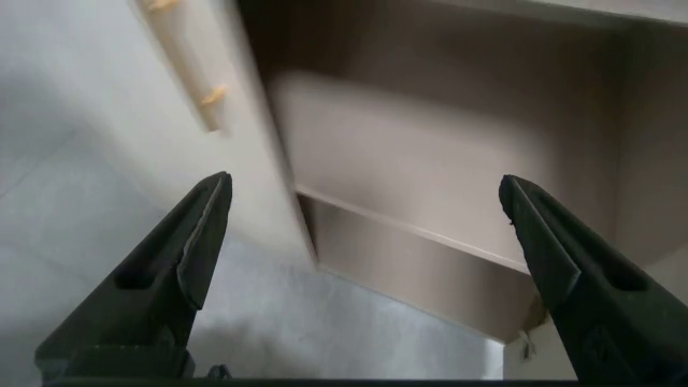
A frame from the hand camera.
Operator: Quick one: depth of the spot at (611, 174) (m)? Digits only.
Robot: 0.463
Operator: Quick one: depth of the spot at (458, 238) (m)? Digits only.
Robot: 0.434
Operator: Quick one: depth of the spot at (359, 80) (m)? Digits only.
Robot: 0.589
Operator: Quick one: depth of the spot at (241, 144) (m)? Digits only.
Robot: 0.403
Operator: Quick one: depth of the spot at (157, 259) (m)? Digits only.
Robot: 0.085
Operator: Quick one: depth of the spot at (549, 372) (m)? Digits only.
Robot: 0.415
Operator: Give the depth of the spot at (503, 87) relative to the camera. Report lengths in m. Digits only.
Robot: 0.578
Operator: What's the straight distance from the spot at (458, 238) over to the spot at (241, 144) (m)? Digits only.
Robot: 0.285
